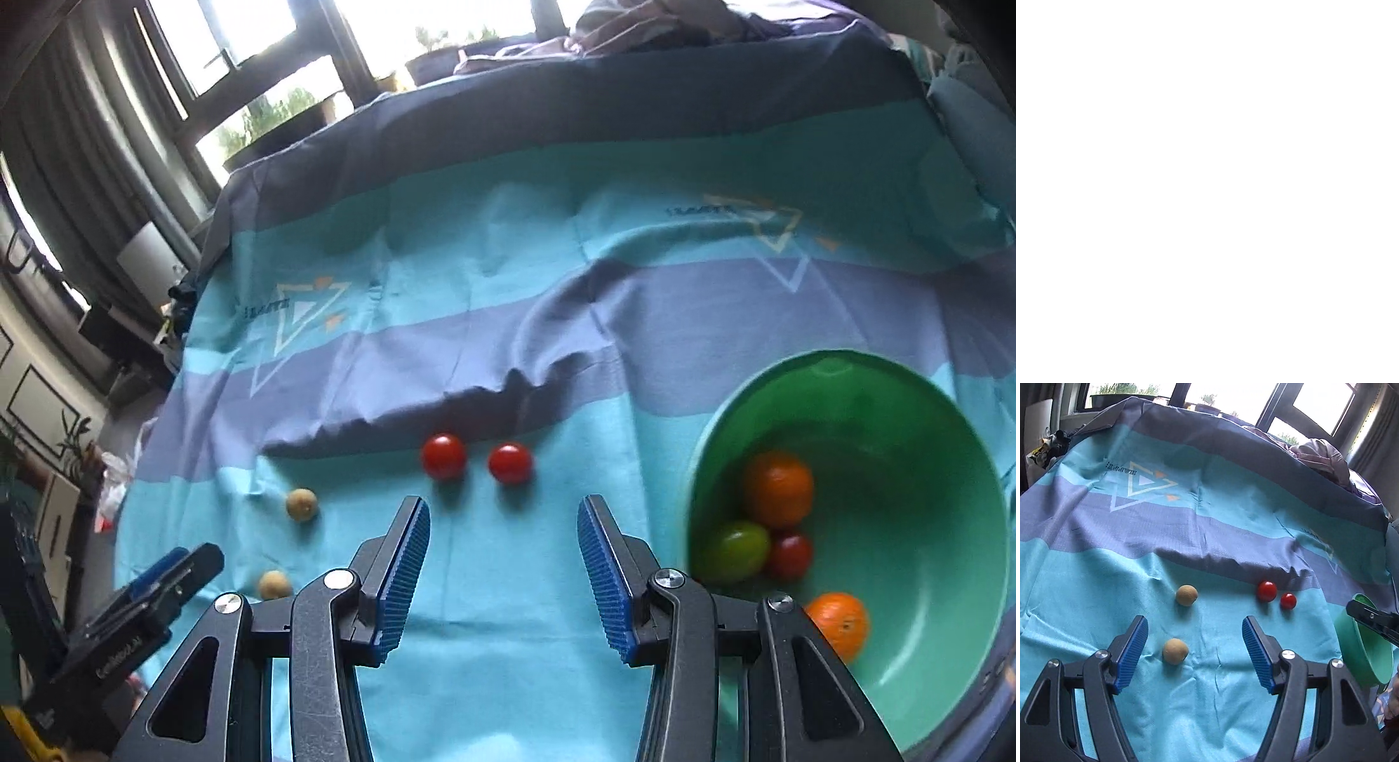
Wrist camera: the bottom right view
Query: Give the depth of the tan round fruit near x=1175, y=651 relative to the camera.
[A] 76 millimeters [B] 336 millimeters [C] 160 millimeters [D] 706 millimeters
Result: C
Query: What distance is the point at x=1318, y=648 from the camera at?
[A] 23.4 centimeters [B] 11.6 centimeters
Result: A
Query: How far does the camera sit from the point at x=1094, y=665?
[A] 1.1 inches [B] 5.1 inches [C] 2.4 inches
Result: C
